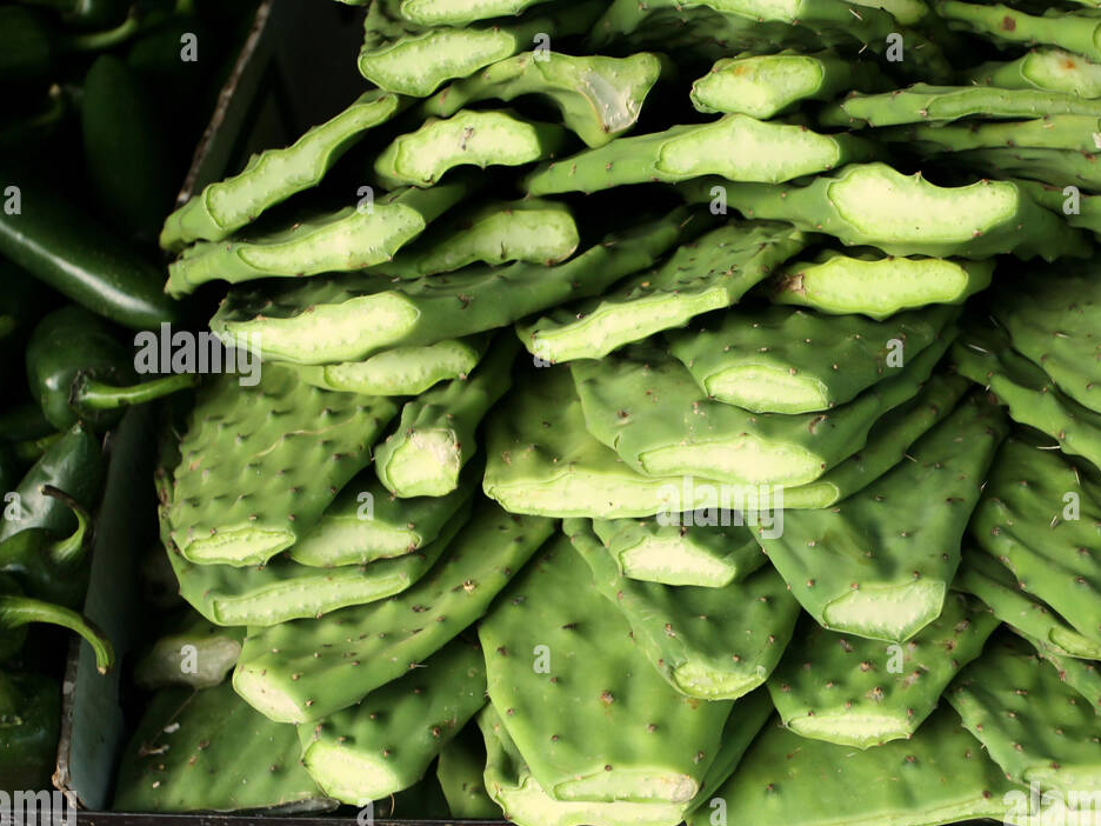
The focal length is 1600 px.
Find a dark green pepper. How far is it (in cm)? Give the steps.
Pixel: (125, 148)
Opposite edges: (104, 55), (147, 240)
Span in pixels = sqrt((147 - 104)^2 + (240 - 55)^2) = 190 px
Physical span ≈ 8.2 cm
Depth = focal length * physical span / span in pixels = 1600 * 8.2 / 190 = 69.1 cm
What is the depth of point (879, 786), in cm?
51.8
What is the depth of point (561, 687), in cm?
52.0
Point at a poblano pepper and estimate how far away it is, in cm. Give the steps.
Pixel: (87, 371)
Opposite edges: (29, 346), (185, 390)
Span in pixels = sqrt((185 - 29)^2 + (390 - 346)^2) = 162 px
Physical span ≈ 6.3 cm
Depth = focal length * physical span / span in pixels = 1600 * 6.3 / 162 = 62.2 cm
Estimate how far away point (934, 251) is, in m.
0.50
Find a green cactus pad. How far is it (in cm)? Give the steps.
Pixel: (431, 300)
Opposite edges: (215, 332), (706, 218)
Span in pixels = sqrt((706 - 215)^2 + (332 - 218)^2) = 504 px
Physical span ≈ 16.5 cm
Depth = focal length * physical span / span in pixels = 1600 * 16.5 / 504 = 52.4 cm
